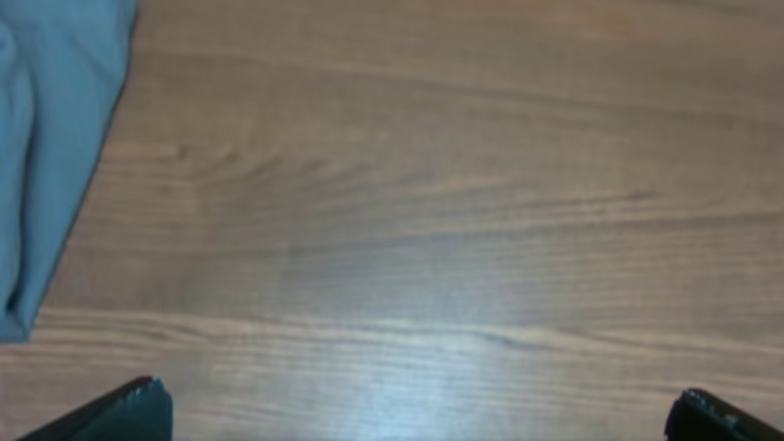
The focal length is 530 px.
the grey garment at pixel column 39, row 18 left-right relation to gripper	left
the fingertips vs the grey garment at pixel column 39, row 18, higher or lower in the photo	lower
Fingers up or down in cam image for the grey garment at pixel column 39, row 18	up
